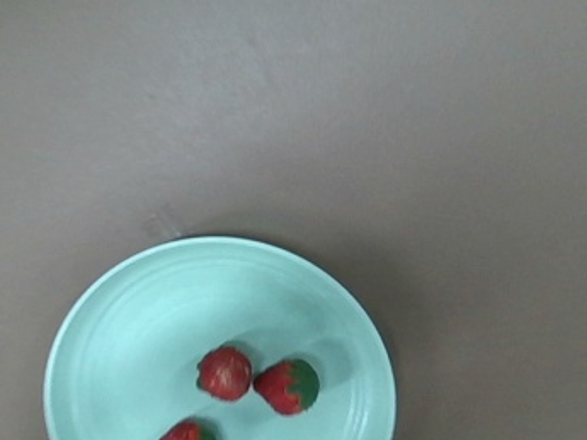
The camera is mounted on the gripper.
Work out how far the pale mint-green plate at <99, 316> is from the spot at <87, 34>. approximately 15.4cm
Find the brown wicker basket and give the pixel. no brown wicker basket in this image
